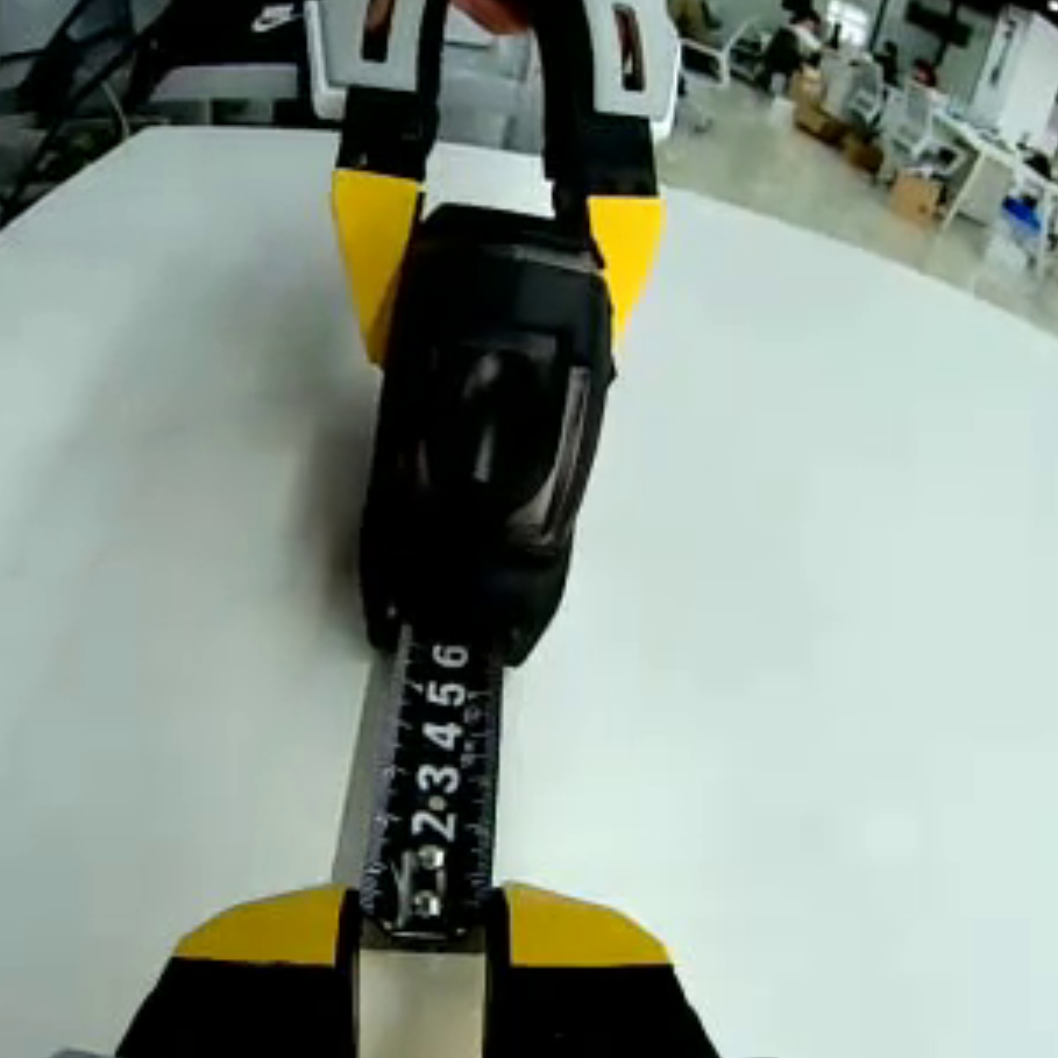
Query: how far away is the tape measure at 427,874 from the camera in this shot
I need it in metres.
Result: Maybe 0.122 metres.
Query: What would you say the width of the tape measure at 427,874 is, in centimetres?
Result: I'd say 2.2 centimetres.
